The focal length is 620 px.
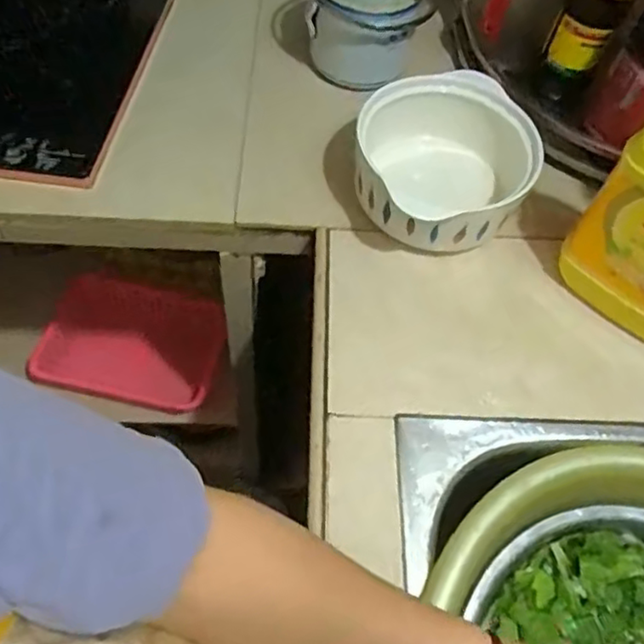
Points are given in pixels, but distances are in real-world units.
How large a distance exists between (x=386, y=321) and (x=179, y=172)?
52.3 centimetres

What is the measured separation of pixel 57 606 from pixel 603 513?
1.396 ft

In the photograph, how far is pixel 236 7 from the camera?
45.65 inches

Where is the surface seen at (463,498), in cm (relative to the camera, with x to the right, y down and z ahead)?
(11.0, 13.4, 49.9)

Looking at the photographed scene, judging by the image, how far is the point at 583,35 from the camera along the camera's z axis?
0.628 m

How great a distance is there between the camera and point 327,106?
73.8 centimetres

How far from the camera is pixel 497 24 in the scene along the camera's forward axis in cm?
66.9

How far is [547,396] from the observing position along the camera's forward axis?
0.532 meters

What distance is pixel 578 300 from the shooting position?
572 mm

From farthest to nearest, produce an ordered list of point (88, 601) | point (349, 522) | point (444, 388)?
1. point (444, 388)
2. point (349, 522)
3. point (88, 601)

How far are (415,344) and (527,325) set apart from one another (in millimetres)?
103

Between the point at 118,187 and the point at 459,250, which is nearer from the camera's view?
the point at 459,250

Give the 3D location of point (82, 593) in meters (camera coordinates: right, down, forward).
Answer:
(-0.094, 0.105, 0.263)

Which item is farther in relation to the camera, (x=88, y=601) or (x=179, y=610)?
(x=179, y=610)

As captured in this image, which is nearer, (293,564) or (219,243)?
(293,564)

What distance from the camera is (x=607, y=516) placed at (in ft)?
1.710

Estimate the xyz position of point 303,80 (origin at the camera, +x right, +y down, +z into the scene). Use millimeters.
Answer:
(-23, -297, 735)

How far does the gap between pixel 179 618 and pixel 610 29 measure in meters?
0.648

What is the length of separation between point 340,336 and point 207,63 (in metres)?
1.010

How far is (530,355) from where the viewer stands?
0.546m

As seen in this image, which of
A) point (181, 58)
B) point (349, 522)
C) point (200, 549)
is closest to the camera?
point (200, 549)

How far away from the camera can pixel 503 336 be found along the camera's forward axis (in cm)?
55.3

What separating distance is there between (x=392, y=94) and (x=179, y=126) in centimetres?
43.2
